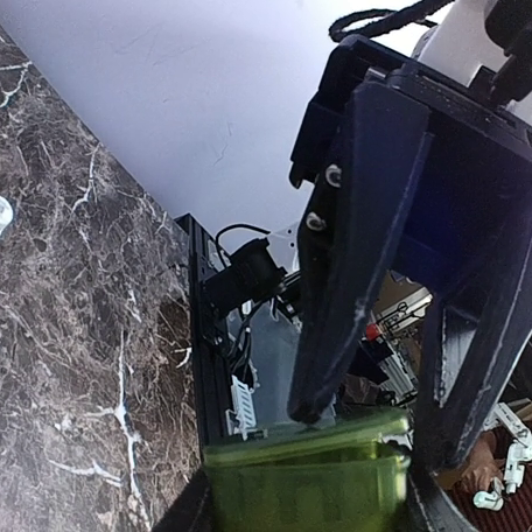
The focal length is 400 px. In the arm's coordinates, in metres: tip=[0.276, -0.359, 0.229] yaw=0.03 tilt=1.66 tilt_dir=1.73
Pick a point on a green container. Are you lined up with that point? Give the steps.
Green container: pixel (331, 478)
Going straight down, the gripper lands at: (310, 465)
Offset right in the picture ≈ -0.016 m, ignoring height (the point only appears right of the landing spot because of the viewpoint)
Offset up in the picture ≈ -0.024 m
Picture right, in the arm's axes = (cos(yaw), sin(yaw)) = (cos(0.03), sin(0.03)) = (1.000, 0.030)
Picture up, in the arm's axes = (-sin(yaw), cos(yaw)) = (-0.030, 1.000)
Move = offset right × picture right + offset up × picture up = -0.016 × (1.000, 0.030) + (-0.024) × (-0.030, 1.000) = (-0.015, -0.024) m
Goal = tip + move = (0.276, -0.359) + (-0.015, -0.024) = (0.261, -0.383) m
Length of the move = √((-0.015)² + (-0.024)²) = 0.028 m
Lined up (within 0.02 m)? 0.028 ≥ 0.02, so no
